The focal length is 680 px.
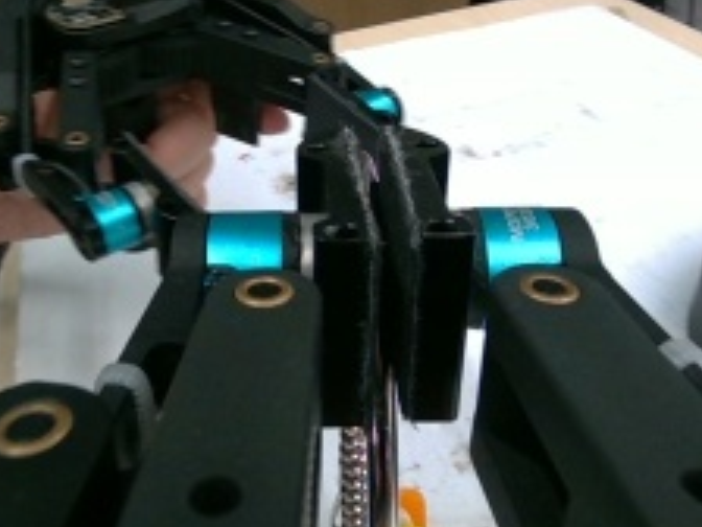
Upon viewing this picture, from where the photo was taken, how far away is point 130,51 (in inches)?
8.25

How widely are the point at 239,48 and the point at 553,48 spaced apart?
1.366 feet

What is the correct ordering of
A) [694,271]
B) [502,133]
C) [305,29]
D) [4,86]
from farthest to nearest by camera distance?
[502,133] → [694,271] → [305,29] → [4,86]

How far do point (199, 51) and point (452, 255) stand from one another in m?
0.16

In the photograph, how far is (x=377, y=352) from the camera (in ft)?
0.30

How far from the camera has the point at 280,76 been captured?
0.686ft

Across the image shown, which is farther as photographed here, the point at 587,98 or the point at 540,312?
the point at 587,98

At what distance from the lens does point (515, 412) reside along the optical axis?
0.250ft

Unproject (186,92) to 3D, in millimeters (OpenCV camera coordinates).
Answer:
(-59, -61, 239)

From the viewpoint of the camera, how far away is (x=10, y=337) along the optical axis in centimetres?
32.9

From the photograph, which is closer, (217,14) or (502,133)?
(217,14)

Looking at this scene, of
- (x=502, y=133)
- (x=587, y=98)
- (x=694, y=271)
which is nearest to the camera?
(x=694, y=271)

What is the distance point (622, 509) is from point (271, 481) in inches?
0.99

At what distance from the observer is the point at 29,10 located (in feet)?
0.66

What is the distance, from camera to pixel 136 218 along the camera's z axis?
16.2 centimetres

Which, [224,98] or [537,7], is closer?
[224,98]

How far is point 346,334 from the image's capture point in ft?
0.28

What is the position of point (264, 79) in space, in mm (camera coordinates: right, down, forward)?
(-27, -58, 212)

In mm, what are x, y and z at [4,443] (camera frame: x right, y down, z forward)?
(-28, 15, 54)

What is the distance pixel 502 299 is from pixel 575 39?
0.56 metres

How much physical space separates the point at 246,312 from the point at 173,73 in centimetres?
17.4

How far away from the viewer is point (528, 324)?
0.227 ft

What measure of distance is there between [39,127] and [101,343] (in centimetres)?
15.6
